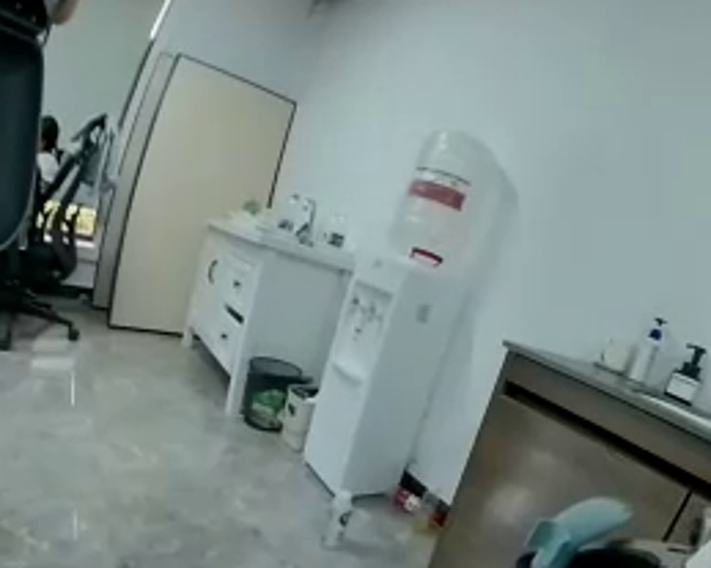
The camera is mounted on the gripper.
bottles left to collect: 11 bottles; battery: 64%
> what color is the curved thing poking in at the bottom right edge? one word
teal
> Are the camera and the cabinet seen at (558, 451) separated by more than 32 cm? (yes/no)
Yes.
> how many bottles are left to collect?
11 bottles
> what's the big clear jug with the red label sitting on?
it's sitting on top of the white water dispenser.
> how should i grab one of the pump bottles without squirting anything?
hold it around the body and lift it straight up, keeping off the pump top.
